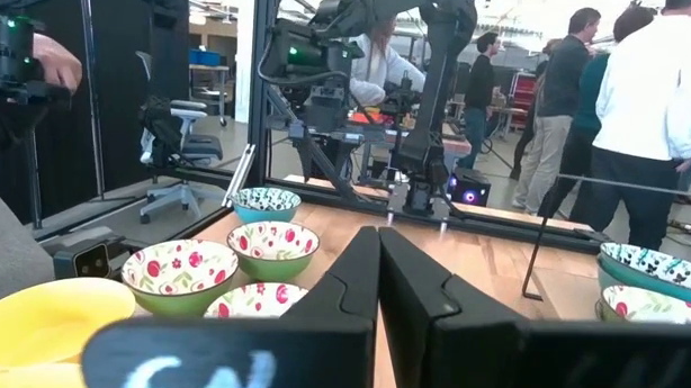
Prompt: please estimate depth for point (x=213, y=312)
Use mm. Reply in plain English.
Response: Point (x=213, y=312) has a depth from the camera of 345 mm.

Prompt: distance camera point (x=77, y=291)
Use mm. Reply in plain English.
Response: Looking through the camera, point (x=77, y=291) is about 348 mm away.

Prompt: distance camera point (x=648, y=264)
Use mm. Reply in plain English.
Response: Looking through the camera, point (x=648, y=264) is about 442 mm away.

